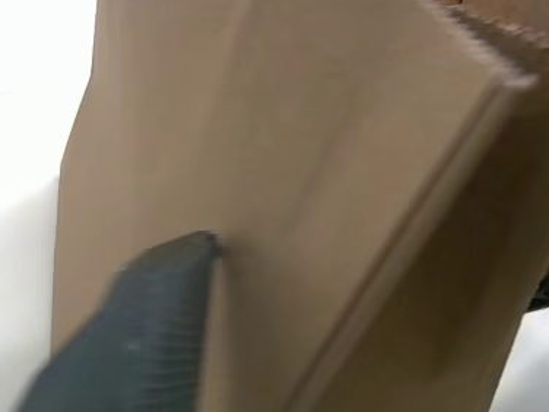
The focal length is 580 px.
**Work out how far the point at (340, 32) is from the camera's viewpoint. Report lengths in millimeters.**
81 millimetres, roughly.

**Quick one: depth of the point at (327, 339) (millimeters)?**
Looks like 75 millimetres.

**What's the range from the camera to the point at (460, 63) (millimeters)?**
62 millimetres from the camera.

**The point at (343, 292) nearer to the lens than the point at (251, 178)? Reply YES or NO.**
YES

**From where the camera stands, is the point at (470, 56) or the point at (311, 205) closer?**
the point at (470, 56)

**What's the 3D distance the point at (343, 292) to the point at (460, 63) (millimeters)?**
Best guess: 31 millimetres.

